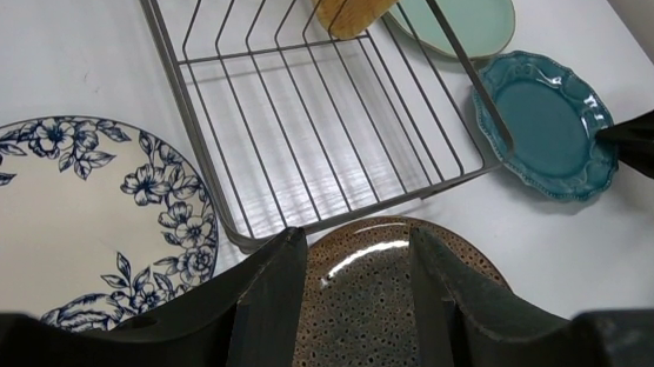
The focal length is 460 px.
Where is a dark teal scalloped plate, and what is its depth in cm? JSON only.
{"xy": [552, 112], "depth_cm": 57.8}
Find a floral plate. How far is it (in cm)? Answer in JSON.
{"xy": [107, 233], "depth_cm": 35.7}
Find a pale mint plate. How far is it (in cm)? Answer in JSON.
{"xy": [473, 0], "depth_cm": 61.6}
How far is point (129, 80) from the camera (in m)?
0.420
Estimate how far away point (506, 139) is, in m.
0.490
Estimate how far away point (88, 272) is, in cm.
34.2
